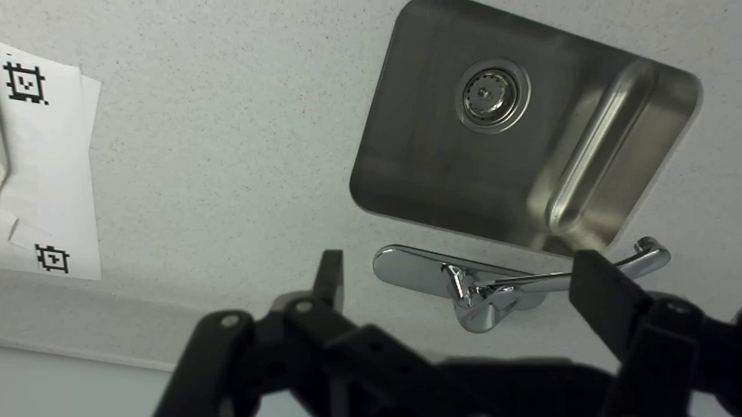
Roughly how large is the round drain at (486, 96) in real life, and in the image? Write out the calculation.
Real span ≈ 11.9 cm
Endpoints: (455, 96), (529, 96)
Span in pixels = 529 - 455 = 74 px
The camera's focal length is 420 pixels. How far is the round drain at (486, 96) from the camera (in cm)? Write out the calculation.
Depth = focal length · real span / span in pixels = 420 · 11.9 / 74 = 67.5 cm
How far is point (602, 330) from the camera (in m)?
0.138
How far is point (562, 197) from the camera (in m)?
0.723
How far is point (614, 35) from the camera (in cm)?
46.9
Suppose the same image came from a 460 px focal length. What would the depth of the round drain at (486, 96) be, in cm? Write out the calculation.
Depth = focal length · real span / span in pixels = 460 · 11.9 / 74 = 74.0 cm
